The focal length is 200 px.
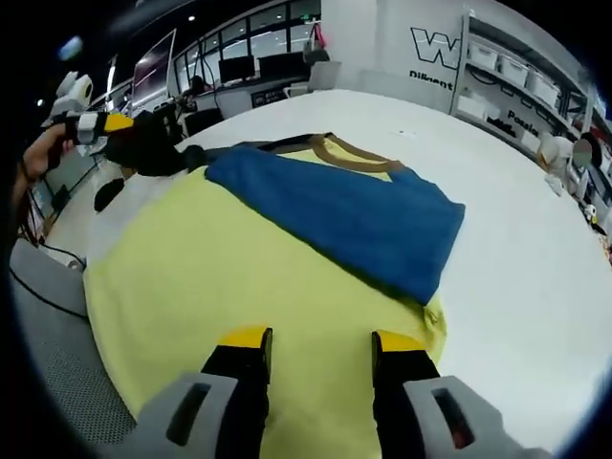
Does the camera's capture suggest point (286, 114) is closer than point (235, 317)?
No

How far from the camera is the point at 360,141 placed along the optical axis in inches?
12.57

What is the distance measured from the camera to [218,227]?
0.18 metres

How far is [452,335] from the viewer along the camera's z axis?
0.11m

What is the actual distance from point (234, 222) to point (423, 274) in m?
0.17

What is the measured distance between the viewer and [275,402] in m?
0.09

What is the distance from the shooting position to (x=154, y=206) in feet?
0.70

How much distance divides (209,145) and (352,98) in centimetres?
59.8

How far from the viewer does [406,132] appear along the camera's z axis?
37.5 centimetres

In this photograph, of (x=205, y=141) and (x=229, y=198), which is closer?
(x=229, y=198)

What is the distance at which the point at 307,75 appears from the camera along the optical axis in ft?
6.08

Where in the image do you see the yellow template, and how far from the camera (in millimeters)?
(211, 287), 141 millimeters

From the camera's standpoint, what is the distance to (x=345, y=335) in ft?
0.39

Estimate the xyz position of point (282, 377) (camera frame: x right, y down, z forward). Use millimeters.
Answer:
(-22, 83, 101)

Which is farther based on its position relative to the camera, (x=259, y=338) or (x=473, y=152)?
(x=473, y=152)

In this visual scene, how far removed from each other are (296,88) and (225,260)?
2311 mm

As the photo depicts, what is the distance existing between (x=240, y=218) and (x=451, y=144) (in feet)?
1.54

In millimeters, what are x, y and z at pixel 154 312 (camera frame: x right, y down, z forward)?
(-138, 61, 121)
